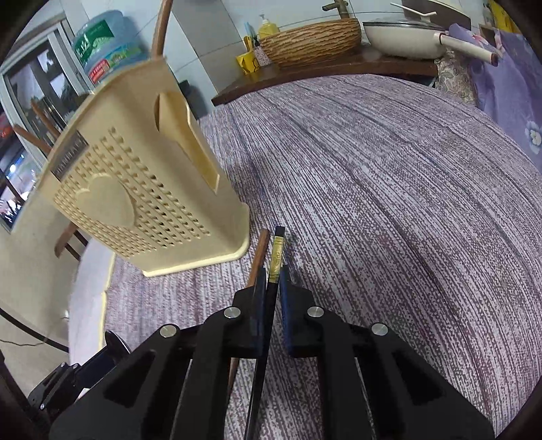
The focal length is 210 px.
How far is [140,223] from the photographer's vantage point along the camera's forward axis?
127mm

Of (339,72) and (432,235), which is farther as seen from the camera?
(339,72)

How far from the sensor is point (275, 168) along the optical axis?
22.4 cm

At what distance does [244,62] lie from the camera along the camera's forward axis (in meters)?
0.751

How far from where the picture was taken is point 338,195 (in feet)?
0.553

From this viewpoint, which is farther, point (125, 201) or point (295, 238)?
point (295, 238)

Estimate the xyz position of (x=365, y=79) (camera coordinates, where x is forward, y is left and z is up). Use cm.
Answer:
(32.2, -19.1, 28.5)

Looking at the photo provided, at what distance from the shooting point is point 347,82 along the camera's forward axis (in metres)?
0.335

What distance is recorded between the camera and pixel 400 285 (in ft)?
0.350

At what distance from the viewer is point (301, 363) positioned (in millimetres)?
100

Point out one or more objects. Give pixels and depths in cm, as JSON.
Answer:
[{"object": "black chopstick", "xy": [276, 250], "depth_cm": 14.1}]

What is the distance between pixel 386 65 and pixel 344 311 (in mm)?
626

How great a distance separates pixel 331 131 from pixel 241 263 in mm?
188

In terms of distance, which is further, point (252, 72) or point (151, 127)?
point (252, 72)

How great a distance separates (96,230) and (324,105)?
1.119 feet

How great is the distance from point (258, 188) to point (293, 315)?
0.153m

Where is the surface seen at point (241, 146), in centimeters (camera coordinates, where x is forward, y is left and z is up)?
(28.6, 4.4, 10.4)

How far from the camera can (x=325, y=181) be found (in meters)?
0.183
